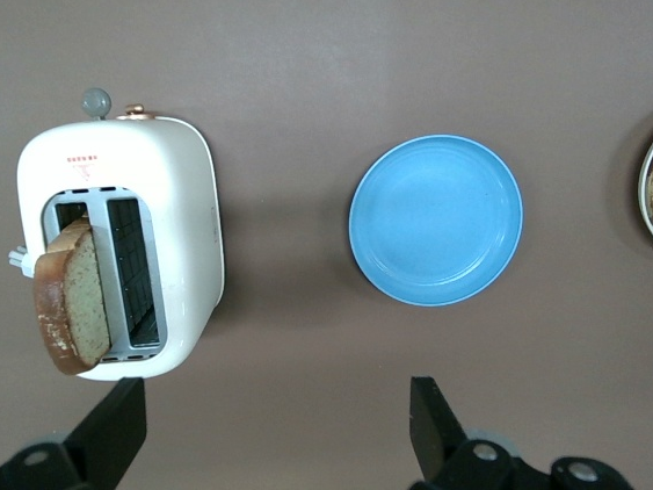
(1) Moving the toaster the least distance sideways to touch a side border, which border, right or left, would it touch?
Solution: Left.
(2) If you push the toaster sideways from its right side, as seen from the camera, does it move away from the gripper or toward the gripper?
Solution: Away from the gripper.
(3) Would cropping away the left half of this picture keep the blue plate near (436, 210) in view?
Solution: Yes.
